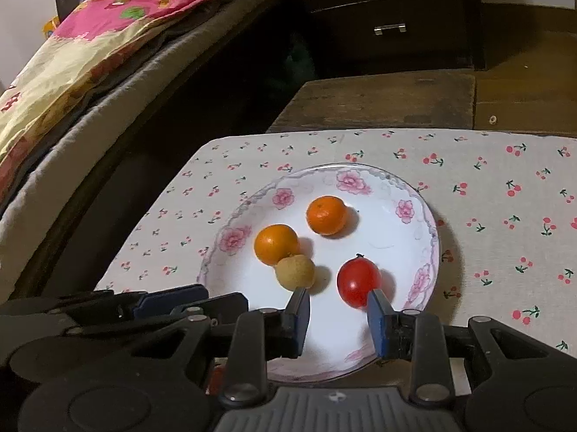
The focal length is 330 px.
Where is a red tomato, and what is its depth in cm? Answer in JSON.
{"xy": [358, 276], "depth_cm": 20.5}
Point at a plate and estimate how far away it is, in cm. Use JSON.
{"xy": [390, 227], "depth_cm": 25.5}
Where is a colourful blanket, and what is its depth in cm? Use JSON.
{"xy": [109, 26], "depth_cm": 53.0}
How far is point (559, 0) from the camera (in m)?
0.830
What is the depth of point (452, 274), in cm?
22.5
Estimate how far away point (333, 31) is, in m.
0.886
